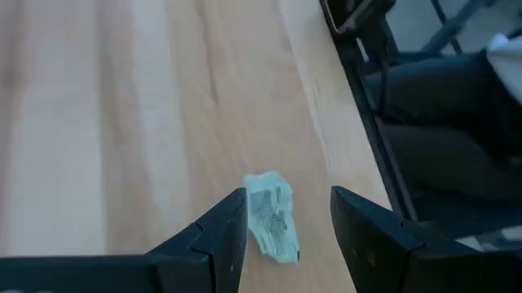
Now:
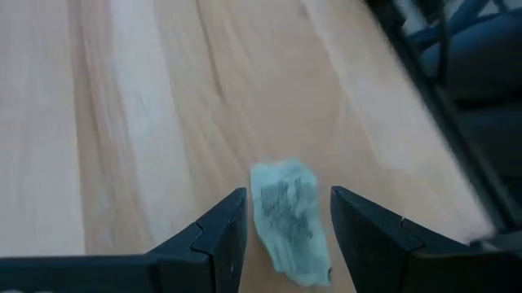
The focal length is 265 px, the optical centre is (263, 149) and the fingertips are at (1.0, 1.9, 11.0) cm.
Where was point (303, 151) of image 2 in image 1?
[277, 159]
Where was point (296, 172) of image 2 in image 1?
[277, 181]
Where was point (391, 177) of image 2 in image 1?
[336, 181]
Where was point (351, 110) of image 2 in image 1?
[313, 128]
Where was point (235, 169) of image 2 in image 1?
[227, 169]
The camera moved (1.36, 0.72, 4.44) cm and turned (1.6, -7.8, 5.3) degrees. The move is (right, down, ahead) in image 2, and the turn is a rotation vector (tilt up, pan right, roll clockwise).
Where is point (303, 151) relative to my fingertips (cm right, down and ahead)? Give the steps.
Same point in image 1: (277, 159)
Lens distortion: small, but there's too little parallax to triangulate reliably
Depth by eye ≈ 14.1 cm
Right of the camera = (x − centre x) × depth / focal length = (303 − 263) × 14.1 / 265 = 2.1 cm
Down from the camera = (y − centre y) × depth / focal length = (151 − 149) × 14.1 / 265 = 0.1 cm
From the fingertips = (right, down, depth) − fingertips = (2.1, 0.1, 14.1) − (1.0, 1.9, 11.0) = (1.1, -1.8, 3.1) cm
Between the fingers? no
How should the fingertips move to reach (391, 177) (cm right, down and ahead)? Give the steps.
Same point in image 1: (336, 181)
Lens distortion: small
Corrected for the turn = (336, 181) rotated by (-1.6, 7.8, -5.3) degrees = (380, 181)
Parallax in x = 380 − 391 = -11 px
Pixels from centre = 380 − 263 = 117 px
Depth = (focal length × move right − pixels from centre × move ahead) / parallax = (265 × 1.36 − 117 × 4.44) / (-11) = (360.4 − 519.48) / (-11) = -159.08 / (-11) = 14.5 cm
Right of the camera = (x − centre x) × depth / focal length = (391 − 263) × 14.5 / 265 = 7.0 cm
Down from the camera = (y − centre y) × depth / focal length = (177 − 149) × 14.5 / 265 = 1.5 cm
From the fingertips = (right, down, depth) − fingertips = (7.0, 1.5, 14.5) − (1.0, 1.9, 11.0) = (6.0, -0.4, 3.5) cm
Between the fingers? no
